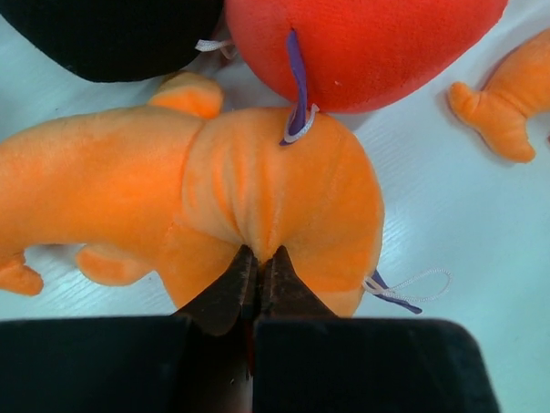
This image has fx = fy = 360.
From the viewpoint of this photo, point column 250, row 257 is 0.12 m away.
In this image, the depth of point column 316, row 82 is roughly 0.13 m.
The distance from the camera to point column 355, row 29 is 0.12 m.
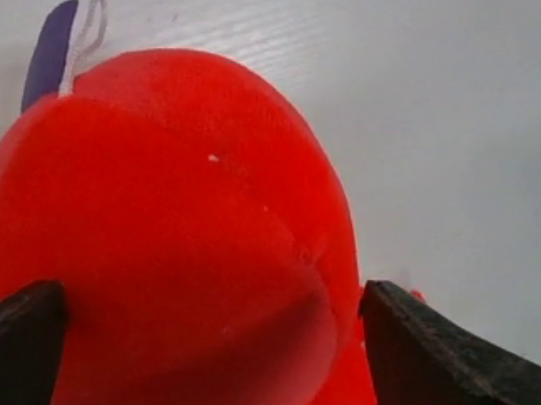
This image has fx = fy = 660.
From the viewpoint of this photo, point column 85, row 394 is 0.14 m away.
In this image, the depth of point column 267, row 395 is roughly 0.15 m.
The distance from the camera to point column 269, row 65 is 0.26 m.
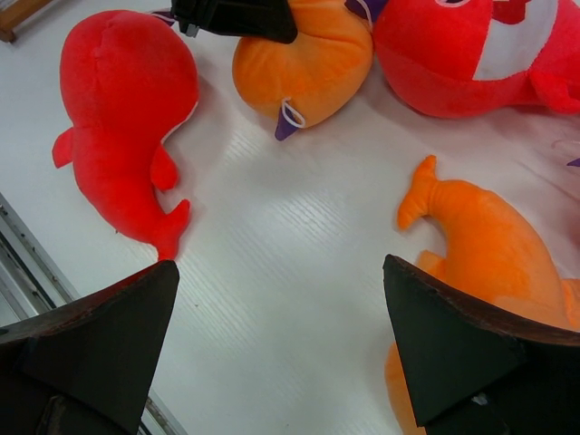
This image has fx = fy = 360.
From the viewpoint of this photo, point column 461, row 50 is 0.23 m away.
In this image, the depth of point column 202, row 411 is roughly 0.30 m.
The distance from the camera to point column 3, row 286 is 0.36 m.
